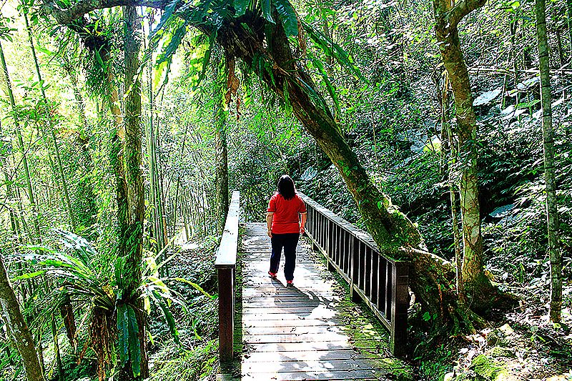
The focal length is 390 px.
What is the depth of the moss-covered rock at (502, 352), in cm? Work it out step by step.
Endpoints: (491, 352), (515, 353)
Physical size ≈ 15.2 cm
Size in pixels = √((515 − 491)² + (353 − 352)²) = 24 px
Depth = focal length × physical size ÷ size in pixels = 390 × 15.2 ÷ 24 = 247.0 cm
